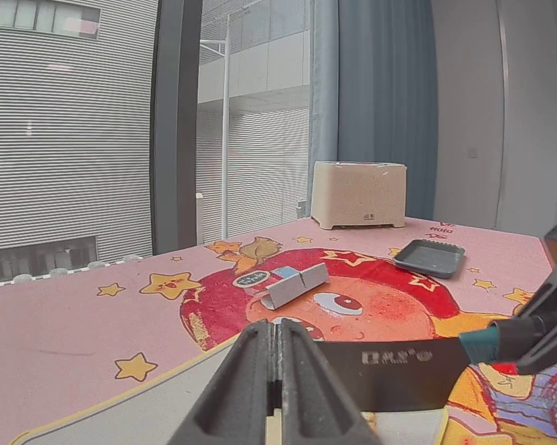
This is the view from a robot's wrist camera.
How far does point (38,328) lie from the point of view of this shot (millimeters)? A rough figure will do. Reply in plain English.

Approximately 248 mm.

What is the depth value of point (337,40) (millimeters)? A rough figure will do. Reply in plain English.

Close to 1018 mm.

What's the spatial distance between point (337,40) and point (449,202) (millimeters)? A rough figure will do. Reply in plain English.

Best guess: 2105 mm.

